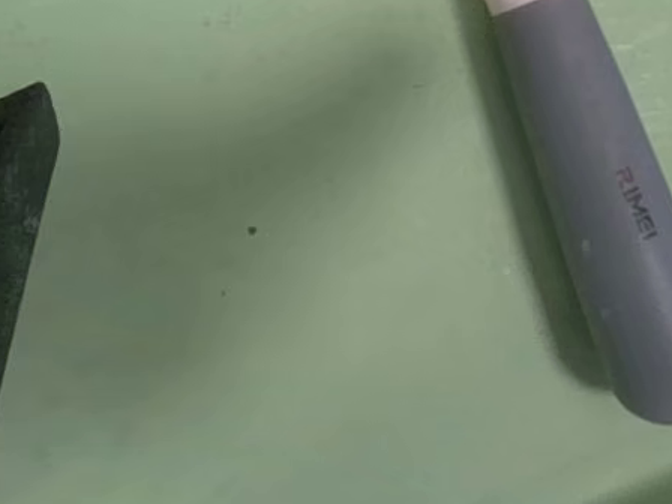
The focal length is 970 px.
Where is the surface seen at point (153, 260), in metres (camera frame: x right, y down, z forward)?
(-0.034, 0.001, 0.184)

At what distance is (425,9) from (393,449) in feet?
0.284

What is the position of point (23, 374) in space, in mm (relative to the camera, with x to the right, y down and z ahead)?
(-58, 22, 184)

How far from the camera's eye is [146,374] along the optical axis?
0.615 ft

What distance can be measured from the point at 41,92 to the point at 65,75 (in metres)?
0.061

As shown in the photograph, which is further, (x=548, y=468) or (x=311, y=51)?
(x=548, y=468)

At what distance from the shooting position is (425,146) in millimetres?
188

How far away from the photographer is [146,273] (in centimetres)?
18.4

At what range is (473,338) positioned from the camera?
19.6 centimetres

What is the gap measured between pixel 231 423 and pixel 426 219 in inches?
2.15

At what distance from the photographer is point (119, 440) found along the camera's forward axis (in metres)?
0.189

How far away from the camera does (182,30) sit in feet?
0.582

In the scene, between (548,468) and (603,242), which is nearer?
(603,242)

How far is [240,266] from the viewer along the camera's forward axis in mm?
187

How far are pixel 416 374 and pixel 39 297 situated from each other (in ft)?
0.242

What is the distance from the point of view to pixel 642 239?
0.175 m

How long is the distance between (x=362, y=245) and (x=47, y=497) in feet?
0.251

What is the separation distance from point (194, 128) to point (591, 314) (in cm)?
8.2

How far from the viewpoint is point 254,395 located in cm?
19.1

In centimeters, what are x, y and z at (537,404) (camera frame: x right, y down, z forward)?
(4.1, 3.0, 20.0)
